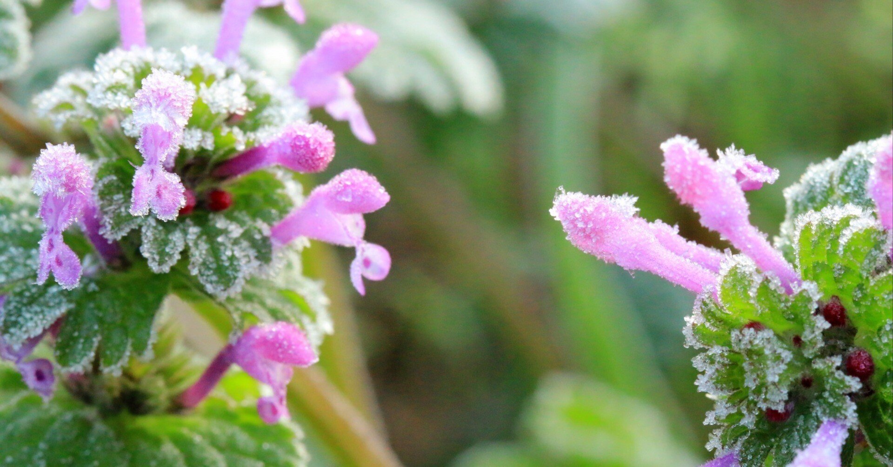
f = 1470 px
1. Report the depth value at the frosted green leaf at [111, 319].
From the lens, the frosted green leaf at [111, 319] is about 11.8 cm away.
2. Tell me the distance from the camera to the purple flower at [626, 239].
The purple flower at [626, 239] sits 10.7 cm from the camera.
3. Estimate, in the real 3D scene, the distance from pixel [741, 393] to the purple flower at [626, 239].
The vector from pixel [741, 393] to the purple flower at [626, 239] has a length of 1.5 cm.
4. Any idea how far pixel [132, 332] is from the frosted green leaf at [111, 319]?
Measured point to point, pixel [132, 332] and the frosted green leaf at [111, 319] are 0.2 cm apart.
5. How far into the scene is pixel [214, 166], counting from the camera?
The camera is separated from pixel [214, 166] by 11.9 cm.
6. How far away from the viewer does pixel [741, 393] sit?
Along the camera's viewing axis, pixel [741, 393] is 10.9 cm out.
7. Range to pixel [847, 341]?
From where the picture was taken, pixel [847, 341] is about 10.8 cm away.
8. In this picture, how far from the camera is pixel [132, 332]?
Pixel [132, 332] sits 11.8 cm from the camera.
